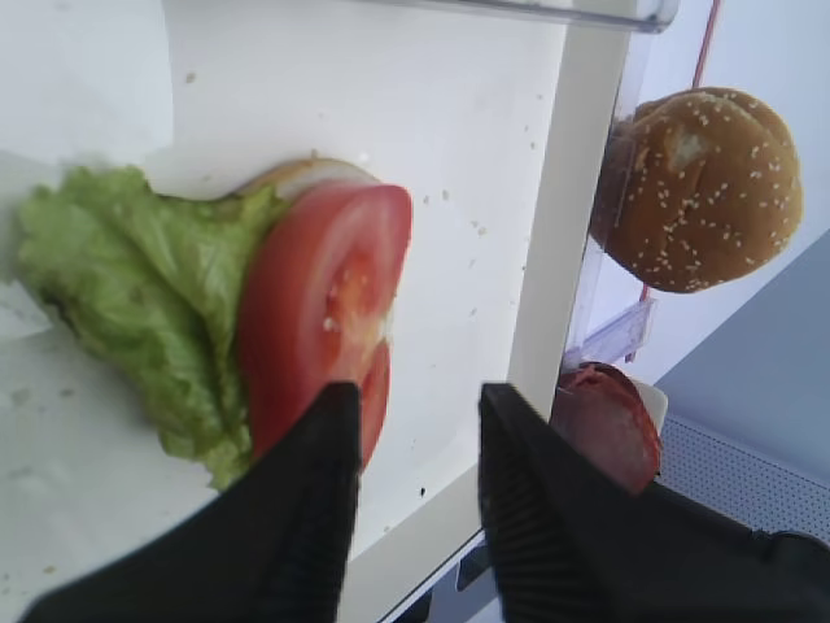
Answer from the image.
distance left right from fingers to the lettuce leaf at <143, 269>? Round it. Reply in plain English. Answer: Compared with the fingertips, the lettuce leaf at <143, 269> sits off to the side by 0.06 m left.
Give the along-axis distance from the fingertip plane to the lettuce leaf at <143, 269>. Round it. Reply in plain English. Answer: The approach-axis offset between the TCP and the lettuce leaf at <143, 269> is 0.03 m.
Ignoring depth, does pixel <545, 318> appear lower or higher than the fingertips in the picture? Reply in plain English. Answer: Pixel <545, 318> is higher in the picture.
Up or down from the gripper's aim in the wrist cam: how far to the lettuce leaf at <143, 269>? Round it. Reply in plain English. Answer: In the gripper's frame, the lettuce leaf at <143, 269> sits relative to its pointing line, up or down, at 0.02 m up.
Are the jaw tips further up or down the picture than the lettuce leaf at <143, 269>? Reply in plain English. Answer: The jaw tips are further down in the picture.
